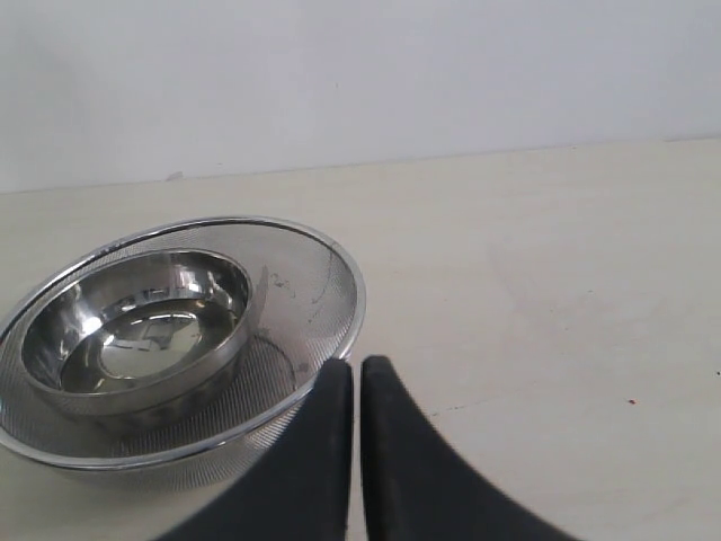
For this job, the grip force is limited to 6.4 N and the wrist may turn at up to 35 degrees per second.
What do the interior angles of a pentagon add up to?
The interior angles of a pentagon add up to 540 degrees.

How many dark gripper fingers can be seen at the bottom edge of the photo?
Two fingers

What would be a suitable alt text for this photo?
A shiny metal bowl sits inside a round wire mesh basket, with a robot gripper in the foreground.

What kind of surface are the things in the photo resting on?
They are resting on a pale, light-coloured flat surface that looks like a tabletop.

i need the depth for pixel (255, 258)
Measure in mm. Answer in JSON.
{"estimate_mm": 421}

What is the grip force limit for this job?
The grip force limit is 6.4 N.

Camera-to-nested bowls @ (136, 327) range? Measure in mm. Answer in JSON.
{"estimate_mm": 385}

